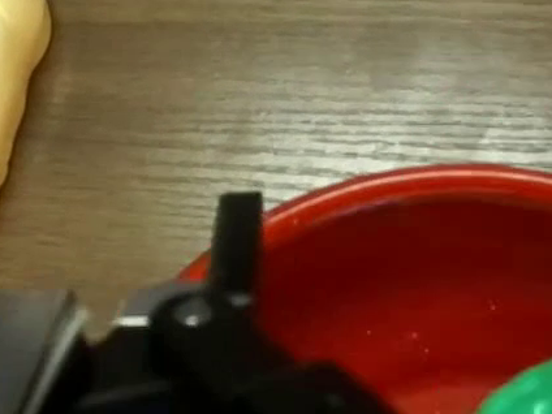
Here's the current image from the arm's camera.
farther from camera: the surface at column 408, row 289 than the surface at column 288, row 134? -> no
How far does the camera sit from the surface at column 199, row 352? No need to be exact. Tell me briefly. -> It's 4 in away.
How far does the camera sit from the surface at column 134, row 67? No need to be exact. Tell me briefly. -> Depth: 11 in.
